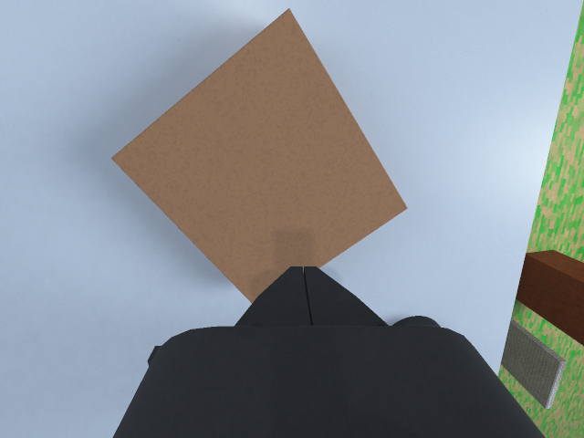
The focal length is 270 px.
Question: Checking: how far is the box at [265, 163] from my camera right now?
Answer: 0.230 m

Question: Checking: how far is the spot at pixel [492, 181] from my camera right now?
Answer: 0.303 m

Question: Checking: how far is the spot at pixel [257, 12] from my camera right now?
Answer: 0.233 m

